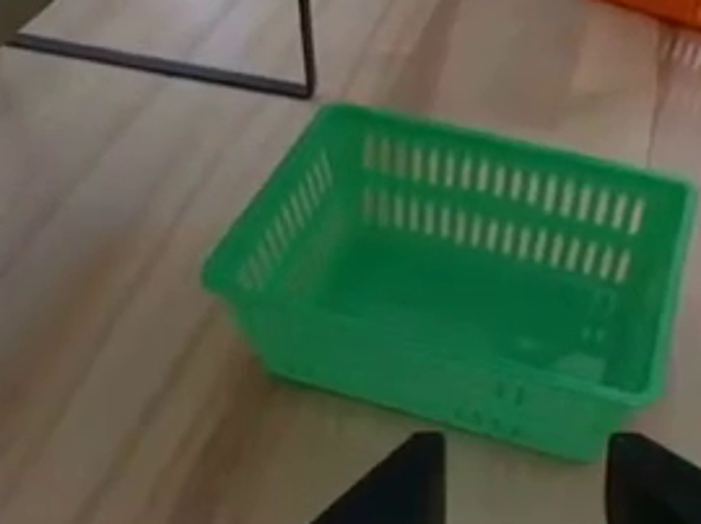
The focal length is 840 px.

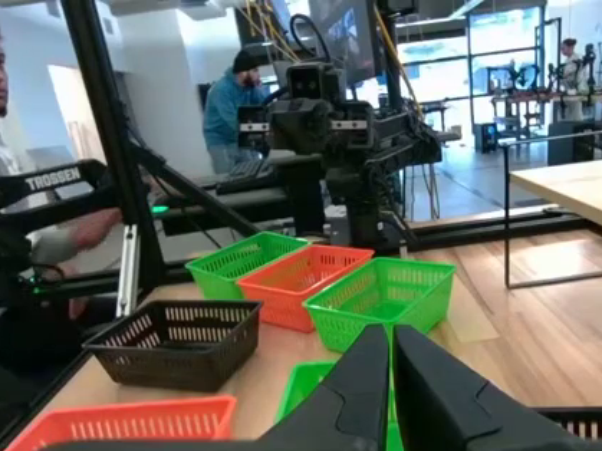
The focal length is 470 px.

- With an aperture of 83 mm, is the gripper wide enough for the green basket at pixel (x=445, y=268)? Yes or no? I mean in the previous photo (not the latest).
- No
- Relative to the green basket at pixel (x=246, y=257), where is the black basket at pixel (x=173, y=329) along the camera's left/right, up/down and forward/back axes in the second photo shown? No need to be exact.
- Left by 53 mm; down by 87 mm; back by 155 mm
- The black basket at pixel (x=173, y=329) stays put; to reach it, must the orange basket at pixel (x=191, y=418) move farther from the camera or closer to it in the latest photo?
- Farther
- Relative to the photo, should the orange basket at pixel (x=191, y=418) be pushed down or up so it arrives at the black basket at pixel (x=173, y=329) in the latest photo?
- Up
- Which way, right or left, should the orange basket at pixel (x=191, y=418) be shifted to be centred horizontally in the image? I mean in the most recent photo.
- Right
